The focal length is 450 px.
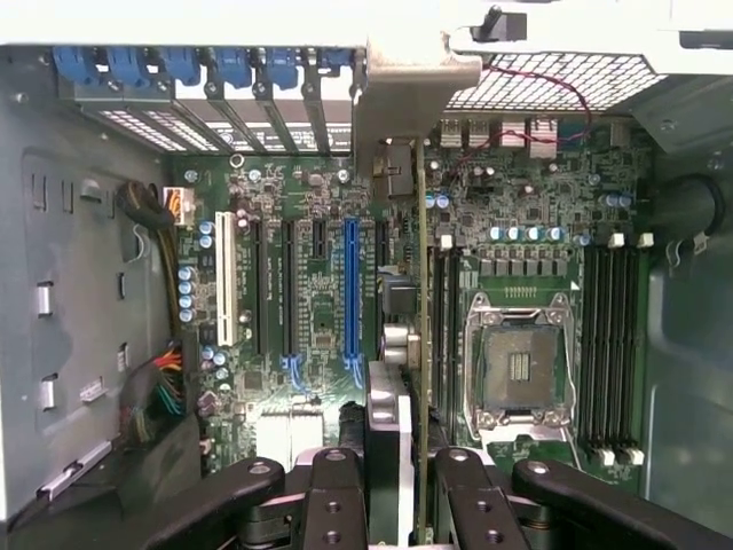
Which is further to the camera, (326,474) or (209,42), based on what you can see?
(209,42)

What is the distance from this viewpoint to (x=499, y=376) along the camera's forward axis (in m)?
0.308

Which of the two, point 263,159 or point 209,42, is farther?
point 263,159

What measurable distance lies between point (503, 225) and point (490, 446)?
15.2 cm

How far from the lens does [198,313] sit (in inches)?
11.75

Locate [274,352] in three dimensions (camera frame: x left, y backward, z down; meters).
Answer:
(0.061, -0.303, 0.048)

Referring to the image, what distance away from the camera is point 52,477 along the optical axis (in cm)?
18.3

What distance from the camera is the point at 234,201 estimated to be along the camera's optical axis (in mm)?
297

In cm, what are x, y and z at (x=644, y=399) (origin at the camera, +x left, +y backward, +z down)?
(-19.6, -31.3, 8.4)

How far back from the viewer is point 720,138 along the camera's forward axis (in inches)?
8.73

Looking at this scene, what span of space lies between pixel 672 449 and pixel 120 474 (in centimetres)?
32.3

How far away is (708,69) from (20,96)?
258mm

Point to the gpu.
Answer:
[420,287]

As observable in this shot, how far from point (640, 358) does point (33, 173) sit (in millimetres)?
363

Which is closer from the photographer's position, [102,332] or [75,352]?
[75,352]

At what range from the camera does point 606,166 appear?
30.5 cm

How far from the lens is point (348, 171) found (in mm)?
299

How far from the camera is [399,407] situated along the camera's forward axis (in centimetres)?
11.9
